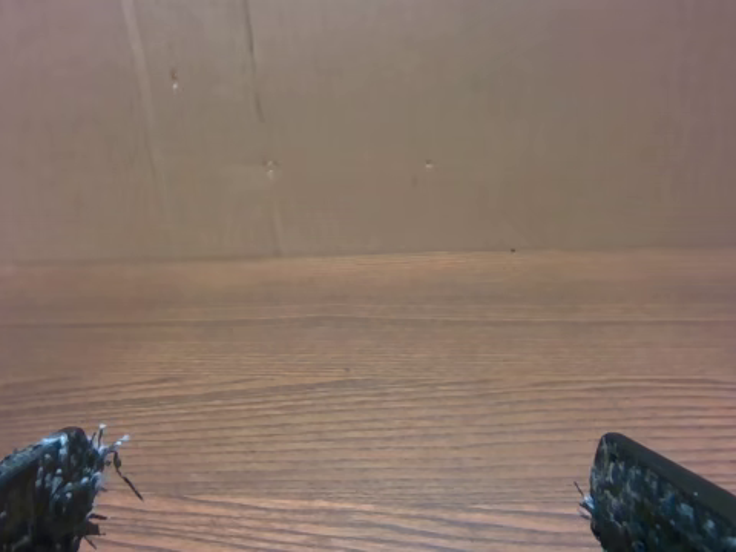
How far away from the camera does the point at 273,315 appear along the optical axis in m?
0.51

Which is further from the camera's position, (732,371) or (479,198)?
(479,198)

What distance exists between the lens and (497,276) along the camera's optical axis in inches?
22.04

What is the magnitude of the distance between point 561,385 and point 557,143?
30.3 centimetres

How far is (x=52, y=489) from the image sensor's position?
7.5 cm

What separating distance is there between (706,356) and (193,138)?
0.57 meters

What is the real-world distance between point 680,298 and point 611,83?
237mm

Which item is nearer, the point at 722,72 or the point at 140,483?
the point at 140,483

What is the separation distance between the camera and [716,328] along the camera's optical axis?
1.450 feet

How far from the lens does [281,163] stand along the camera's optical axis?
602 millimetres

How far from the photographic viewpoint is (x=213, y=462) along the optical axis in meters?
0.34

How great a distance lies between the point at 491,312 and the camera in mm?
492

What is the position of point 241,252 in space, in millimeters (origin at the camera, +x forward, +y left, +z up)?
(655, 168, 32)

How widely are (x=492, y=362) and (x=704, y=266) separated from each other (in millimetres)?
307

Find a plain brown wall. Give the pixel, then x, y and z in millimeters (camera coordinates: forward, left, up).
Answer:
[356,124], at (576, 14, 175)

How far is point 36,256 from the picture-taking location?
0.68 metres

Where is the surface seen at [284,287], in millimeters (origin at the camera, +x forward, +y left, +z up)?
(570, 96, -13)

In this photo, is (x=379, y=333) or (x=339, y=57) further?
(x=339, y=57)
